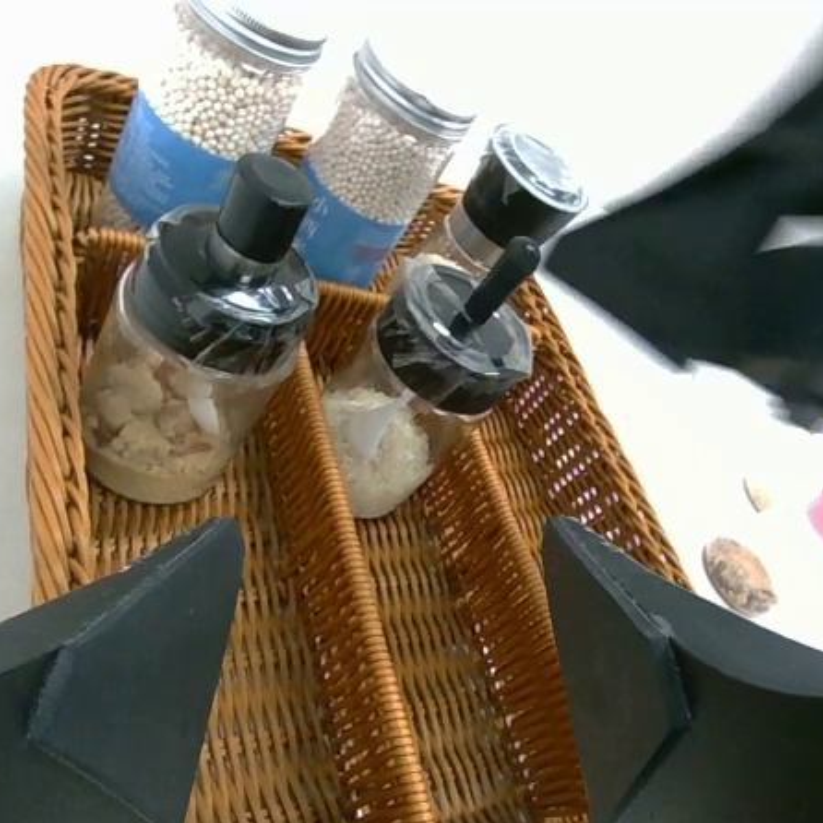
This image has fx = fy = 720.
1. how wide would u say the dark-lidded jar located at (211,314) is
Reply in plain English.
Around 62 mm, I'd say.
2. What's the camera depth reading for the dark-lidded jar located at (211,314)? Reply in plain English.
Depth: 219 mm.
